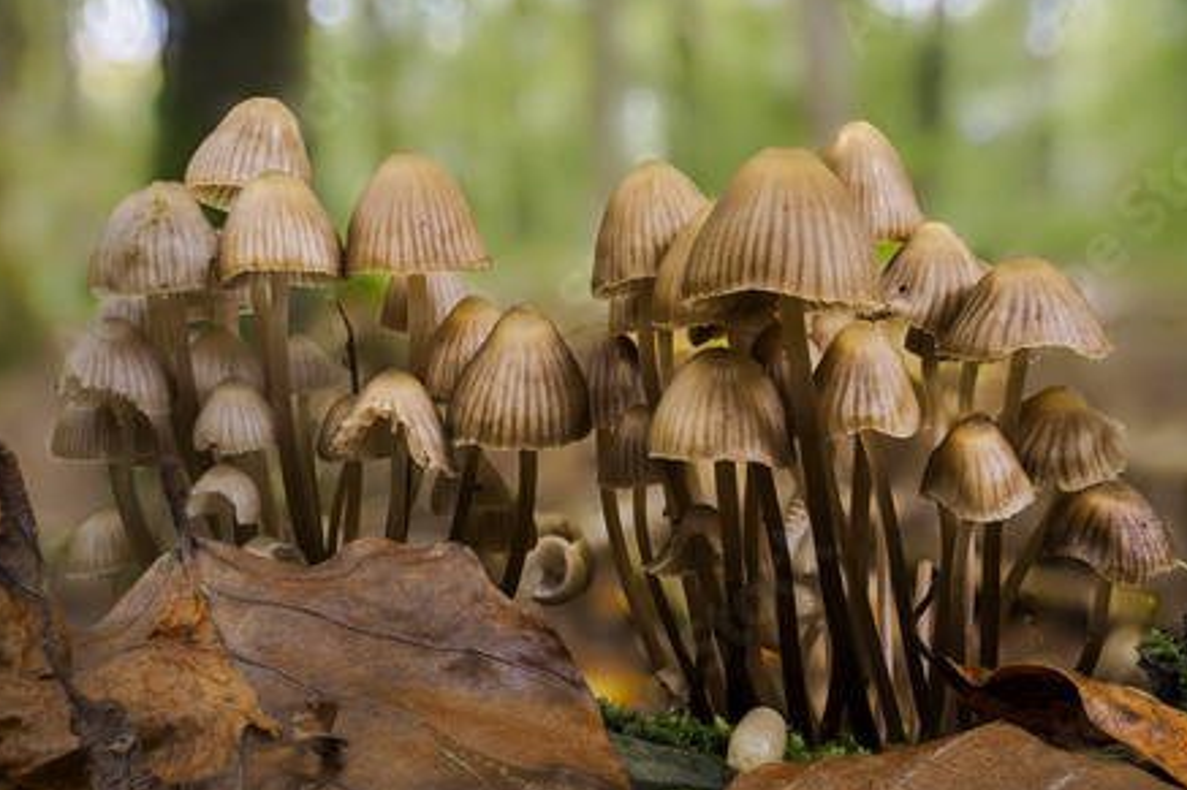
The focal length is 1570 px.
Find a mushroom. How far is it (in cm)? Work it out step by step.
Location: (802, 272)
Edges: (775, 147), (856, 739)
Apparent span = sqrt((856 - 775)**2 + (739 - 147)**2) = 598 px
Actual span ~ 6.6 cm
Depth = focal length * actual span / apparent span = 1570 * 6.6 / 598 = 17.3 cm
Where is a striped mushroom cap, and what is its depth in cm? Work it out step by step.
Location: (1022, 313)
Edges: (952, 324), (1096, 313)
Apparent span = sqrt((1096 - 952)**2 + (324 - 313)**2) = 144 px
Actual span ~ 1.7 cm
Depth = focal length * actual span / apparent span = 1570 * 1.7 / 144 = 18.5 cm
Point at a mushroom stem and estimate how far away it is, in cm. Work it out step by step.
Location: (824, 525)
Edges: (786, 297), (867, 747)
Apparent span = sqrt((867 - 786)**2 + (747 - 297)**2) = 457 px
Actual span ~ 5.7 cm
Depth = focal length * actual span / apparent span = 1570 * 5.7 / 457 = 19.6 cm
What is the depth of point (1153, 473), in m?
0.274
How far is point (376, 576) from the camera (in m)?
0.166
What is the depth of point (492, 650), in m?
0.162
